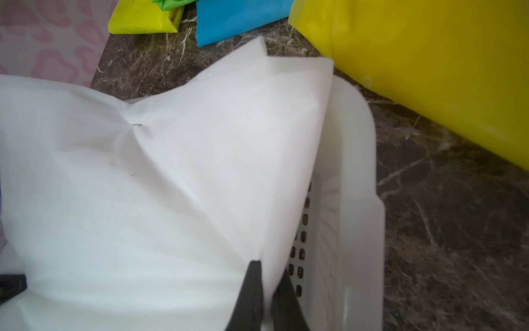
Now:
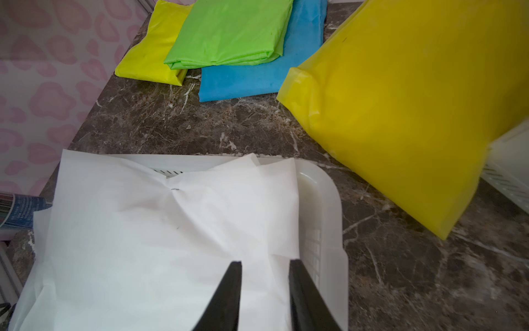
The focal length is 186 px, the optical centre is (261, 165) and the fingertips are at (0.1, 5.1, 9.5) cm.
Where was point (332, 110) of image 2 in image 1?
[365, 20]
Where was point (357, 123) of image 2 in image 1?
[402, 31]
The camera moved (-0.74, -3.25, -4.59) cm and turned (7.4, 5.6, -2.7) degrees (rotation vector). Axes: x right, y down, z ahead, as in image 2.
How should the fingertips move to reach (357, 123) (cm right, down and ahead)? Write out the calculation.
Same point in image 1: (402, 31)
Lens distortion: small
Without the rotation = (402, 31) rotated by (-7.4, -5.6, 2.7) degrees = (371, 77)
Disparity in y = 77 - 123 = -46 px
Pixels from centre = 77 - 165 = -88 px
Depth = (focal length · move down - pixels from centre · move ahead) / disparity = (186 · (-3.25) - (-88) · (-4.59)) / (-46) = (-604.5 - 403.92) / (-46) = -1008.42 / (-46) = 21.9 cm
Right of the camera ≈ 11.3 cm
Down from the camera ≈ -4.7 cm
From the fingertips = (right, down, depth) - fingertips = (11.3, -4.7, 21.9) - (0.1, 5.1, 9.5) = (11.2, -9.8, 12.4) cm
Between the fingers? no
